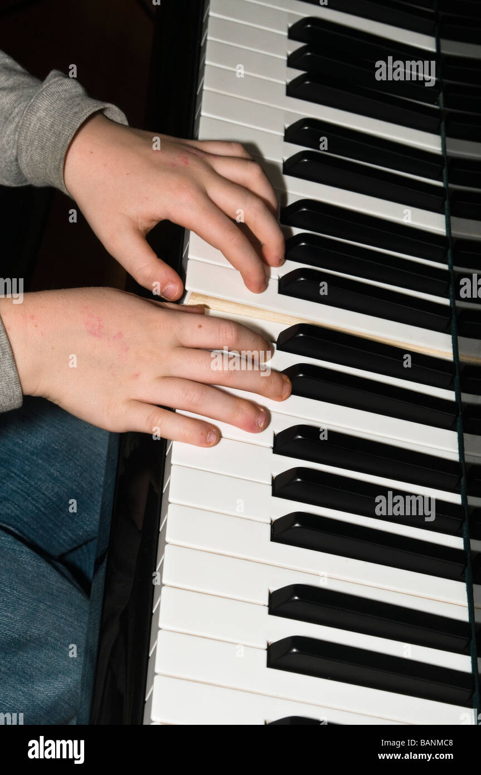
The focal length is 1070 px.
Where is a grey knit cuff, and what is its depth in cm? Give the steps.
Location: (55, 127)
Edge pixels: (29, 181), (78, 83)
Size in the image = √((78 − 29)² + (181 − 83)²) = 110 px
True size ≈ 5.9 cm
Depth = focal length × true size ÷ size in the image = 1070 × 5.9 ÷ 110 = 57.4 cm
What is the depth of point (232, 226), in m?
0.55
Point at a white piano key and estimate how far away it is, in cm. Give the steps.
Location: (288, 684)
Edge pixels: (158, 649), (460, 721)
Size in the image = √((460 − 158)² + (721 − 649)²) = 310 px
True size ≈ 13.9 cm
Depth = focal length × true size ÷ size in the image = 1070 × 13.9 ÷ 310 = 48.0 cm
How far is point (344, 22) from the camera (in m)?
0.64
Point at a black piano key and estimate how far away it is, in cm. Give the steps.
Location: (371, 669)
Edge pixels: (267, 648), (472, 689)
Size in the image = √((472 − 267)² + (689 − 648)²) = 209 px
True size ≈ 9.6 cm
Depth = focal length × true size ÷ size in the image = 1070 × 9.6 ÷ 209 = 49.1 cm
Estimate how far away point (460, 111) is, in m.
0.61
